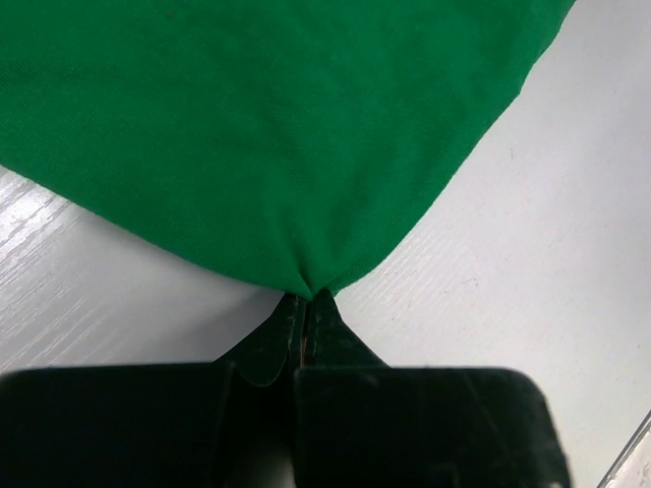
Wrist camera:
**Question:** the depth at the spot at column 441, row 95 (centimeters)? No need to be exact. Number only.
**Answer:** 15

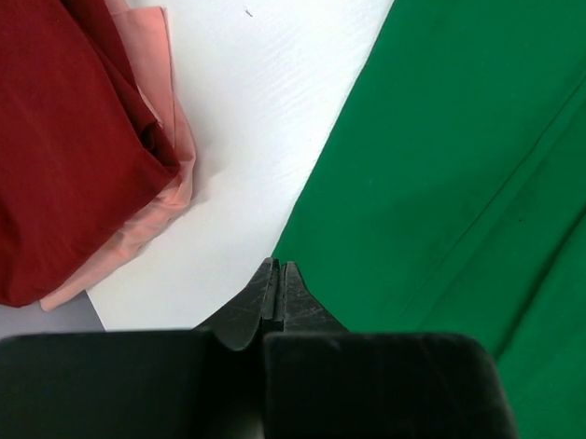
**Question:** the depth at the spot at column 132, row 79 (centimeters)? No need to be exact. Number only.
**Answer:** 25

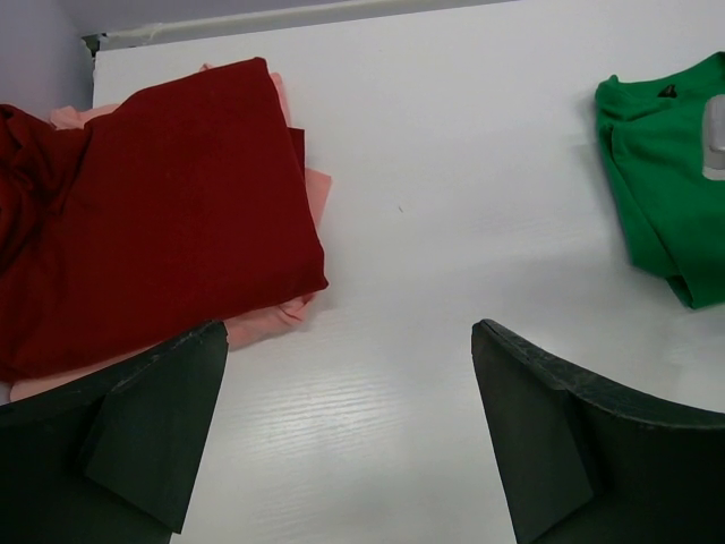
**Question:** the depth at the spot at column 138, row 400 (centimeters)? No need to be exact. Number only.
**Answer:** 9

